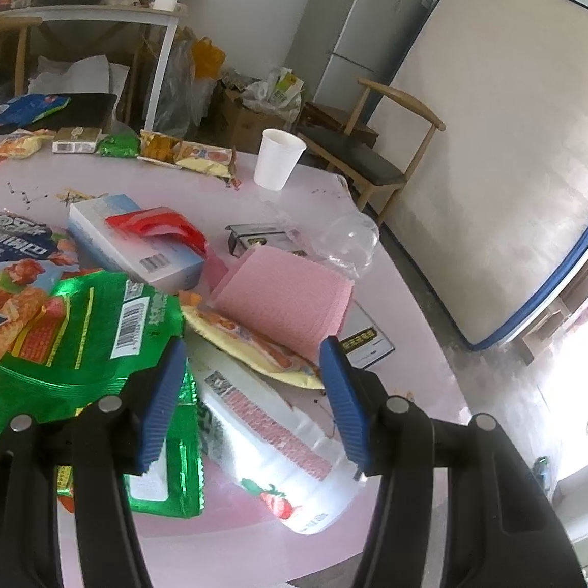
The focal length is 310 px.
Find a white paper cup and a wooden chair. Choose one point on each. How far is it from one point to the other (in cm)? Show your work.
White paper cup: pixel (280, 158), depth ≈ 44.2 cm
Wooden chair: pixel (371, 151), depth ≈ 116.6 cm
Difference in the image plane ≈ 56.8 cm
Depth difference = 116.6 − 44.2 = 72.4 cm
Total distance = √(difference in the image plane² + depth difference²) = √(56.8² + 72.4²) = 92.0 cm
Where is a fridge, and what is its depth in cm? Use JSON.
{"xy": [366, 24], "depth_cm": 131.5}
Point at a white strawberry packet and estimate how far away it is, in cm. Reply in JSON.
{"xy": [274, 431], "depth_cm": 15.3}
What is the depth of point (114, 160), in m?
0.415
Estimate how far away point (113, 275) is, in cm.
20.9
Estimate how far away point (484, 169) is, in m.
1.022
